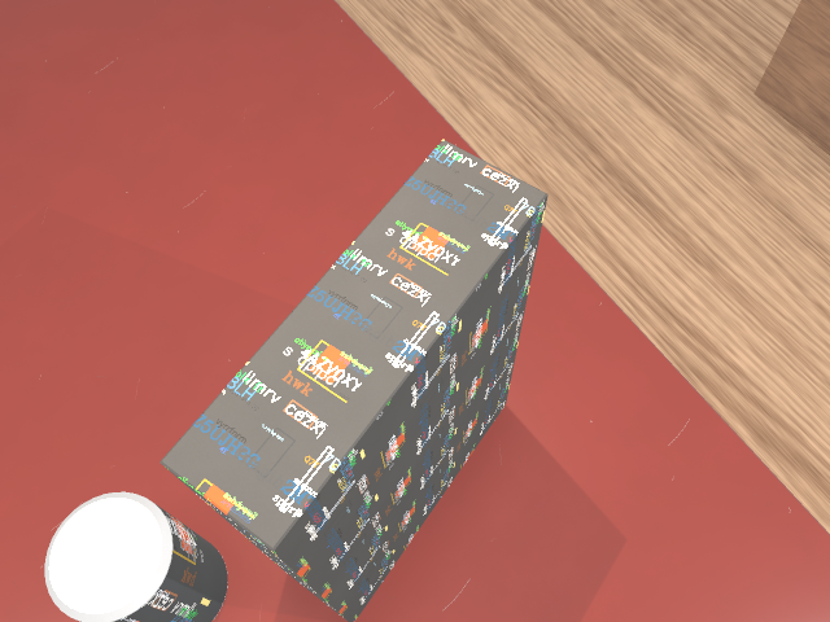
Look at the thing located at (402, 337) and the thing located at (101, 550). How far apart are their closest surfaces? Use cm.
about 4 cm

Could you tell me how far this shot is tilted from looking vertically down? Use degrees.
about 28 degrees

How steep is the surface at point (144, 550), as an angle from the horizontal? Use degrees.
about 0 degrees

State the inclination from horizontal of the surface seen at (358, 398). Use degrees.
about 0 degrees

